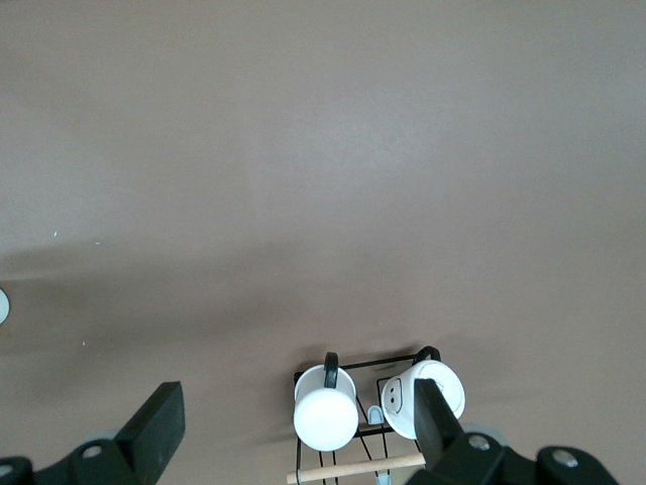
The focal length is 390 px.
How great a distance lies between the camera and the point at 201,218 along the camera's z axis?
24.35 inches

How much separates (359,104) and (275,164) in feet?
0.525

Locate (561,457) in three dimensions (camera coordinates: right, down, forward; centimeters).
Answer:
(5.8, 5.2, 9.4)

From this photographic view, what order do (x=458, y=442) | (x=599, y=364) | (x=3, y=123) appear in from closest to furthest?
1. (x=458, y=442)
2. (x=3, y=123)
3. (x=599, y=364)

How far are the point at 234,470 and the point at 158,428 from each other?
662 mm

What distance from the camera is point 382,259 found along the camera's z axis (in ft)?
2.097

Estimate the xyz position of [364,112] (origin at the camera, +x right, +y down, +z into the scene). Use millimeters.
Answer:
(61, -203, 604)

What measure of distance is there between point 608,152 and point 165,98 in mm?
707

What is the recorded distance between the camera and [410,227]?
0.634 metres

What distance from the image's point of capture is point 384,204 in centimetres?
62.7

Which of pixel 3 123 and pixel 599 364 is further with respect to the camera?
pixel 599 364

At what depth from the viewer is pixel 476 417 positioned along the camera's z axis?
0.688 meters

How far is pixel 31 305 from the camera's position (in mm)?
627

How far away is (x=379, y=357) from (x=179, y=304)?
13.55 inches

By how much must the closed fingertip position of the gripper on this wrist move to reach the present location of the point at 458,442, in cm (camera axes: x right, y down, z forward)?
(4.7, -0.6, -5.9)

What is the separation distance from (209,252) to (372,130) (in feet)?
1.057

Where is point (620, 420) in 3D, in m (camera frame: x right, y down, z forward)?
(0.532, 0.319, 0.699)

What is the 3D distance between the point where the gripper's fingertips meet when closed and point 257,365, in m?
0.525

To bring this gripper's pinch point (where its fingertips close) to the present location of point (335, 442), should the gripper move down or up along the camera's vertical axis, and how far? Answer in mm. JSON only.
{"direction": "down", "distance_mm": 206}

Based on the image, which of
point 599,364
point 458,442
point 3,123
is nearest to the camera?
point 458,442

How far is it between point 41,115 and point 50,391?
0.447 meters

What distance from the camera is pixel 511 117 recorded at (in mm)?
614

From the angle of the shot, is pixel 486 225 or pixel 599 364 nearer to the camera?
pixel 486 225

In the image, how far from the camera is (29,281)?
0.621m

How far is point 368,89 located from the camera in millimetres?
599

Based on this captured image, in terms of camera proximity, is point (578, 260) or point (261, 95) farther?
point (578, 260)

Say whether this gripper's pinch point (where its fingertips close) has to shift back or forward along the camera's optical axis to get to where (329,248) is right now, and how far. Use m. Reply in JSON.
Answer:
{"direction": "forward", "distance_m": 0.470}
